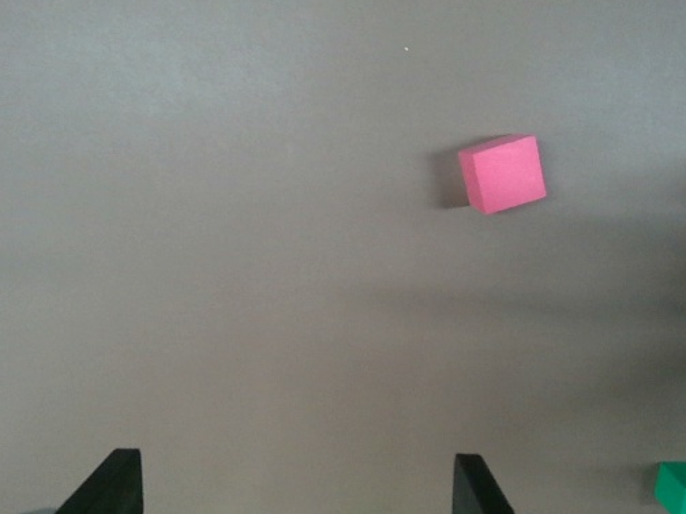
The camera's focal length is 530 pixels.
the depth at the spot at 255,374? 61.2 centimetres
How far away does the spot at 207,280 sit from the point where this was shot? 58.4 centimetres
How far back from the lens is the spot at 559,206? 56.9 centimetres
Along the viewing direction, how far away is the spot at 297,172? 55.8 centimetres
Camera distance of the spot at 314,509? 65.8 centimetres
